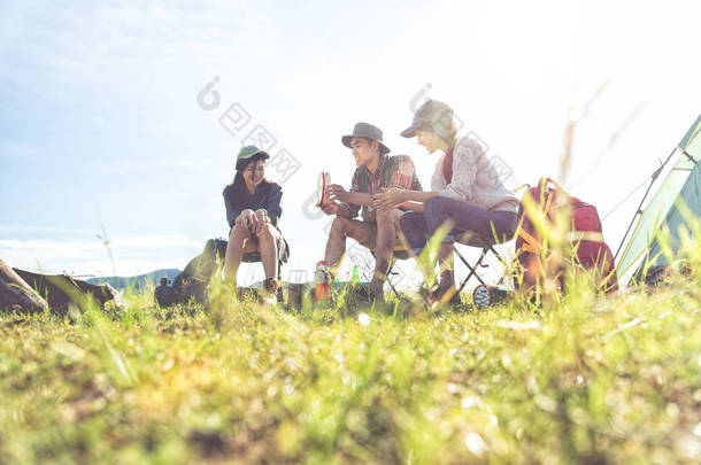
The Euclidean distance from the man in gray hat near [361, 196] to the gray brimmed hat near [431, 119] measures 0.62 m.
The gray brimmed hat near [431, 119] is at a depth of 3.47 m.
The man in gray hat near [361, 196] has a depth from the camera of 3.75 m.
